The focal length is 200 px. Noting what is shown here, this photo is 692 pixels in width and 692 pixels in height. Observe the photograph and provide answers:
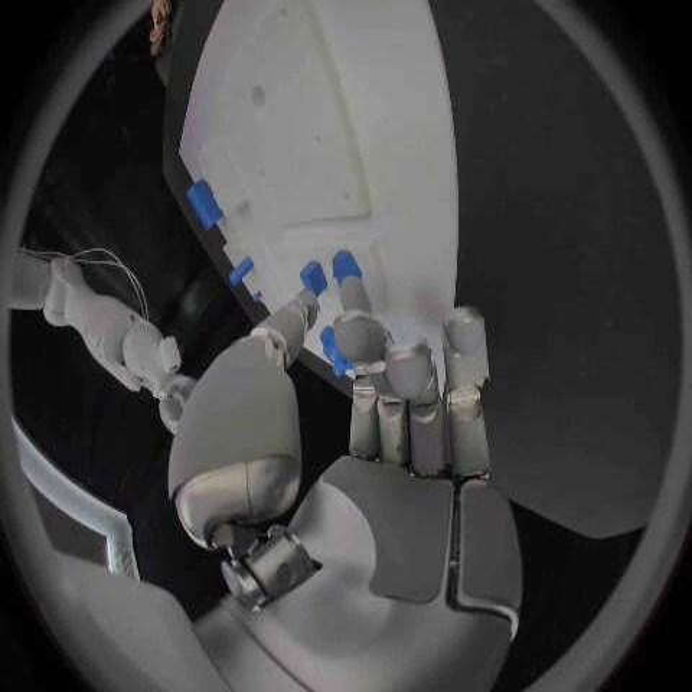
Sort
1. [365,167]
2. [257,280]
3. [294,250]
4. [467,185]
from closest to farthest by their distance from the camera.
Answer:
[467,185], [365,167], [294,250], [257,280]

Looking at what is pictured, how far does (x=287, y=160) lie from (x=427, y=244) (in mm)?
106

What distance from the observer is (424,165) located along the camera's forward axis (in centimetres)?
7.6

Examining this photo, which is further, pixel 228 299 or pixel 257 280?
pixel 228 299

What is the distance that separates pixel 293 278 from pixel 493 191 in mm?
215

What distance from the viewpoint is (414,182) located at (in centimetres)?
8.5

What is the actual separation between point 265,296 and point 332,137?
0.977 feet

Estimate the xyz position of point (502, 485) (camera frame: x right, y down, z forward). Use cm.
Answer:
(26.6, 19.1, 23.7)

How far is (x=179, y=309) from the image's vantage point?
63.1 cm

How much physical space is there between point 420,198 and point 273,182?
0.389 feet

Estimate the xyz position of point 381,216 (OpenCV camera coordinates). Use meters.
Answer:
(0.021, -0.066, 0.111)

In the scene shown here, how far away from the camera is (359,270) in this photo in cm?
14.1

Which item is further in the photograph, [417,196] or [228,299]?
[228,299]

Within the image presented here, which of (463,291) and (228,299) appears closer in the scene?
(463,291)

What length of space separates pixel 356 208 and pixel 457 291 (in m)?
0.078

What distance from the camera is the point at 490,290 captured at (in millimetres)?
98

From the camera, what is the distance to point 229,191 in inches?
7.32

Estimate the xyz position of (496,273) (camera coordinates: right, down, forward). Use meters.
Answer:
(0.085, -0.034, 0.089)

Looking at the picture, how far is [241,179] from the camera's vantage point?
0.516 feet

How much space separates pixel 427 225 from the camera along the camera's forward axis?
9.7 cm

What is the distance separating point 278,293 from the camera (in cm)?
29.5

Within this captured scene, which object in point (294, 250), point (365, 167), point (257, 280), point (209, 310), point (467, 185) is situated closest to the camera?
point (467, 185)

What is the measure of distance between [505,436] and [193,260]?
3.183 ft
